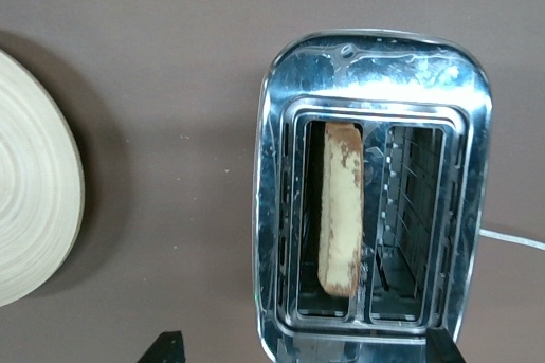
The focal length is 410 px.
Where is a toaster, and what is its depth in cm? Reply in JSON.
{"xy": [411, 91], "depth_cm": 25.2}
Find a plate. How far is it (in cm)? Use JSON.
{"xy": [37, 170], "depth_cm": 42.4}
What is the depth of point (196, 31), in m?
0.415
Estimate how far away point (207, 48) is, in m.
0.419
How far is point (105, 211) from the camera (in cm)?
45.8
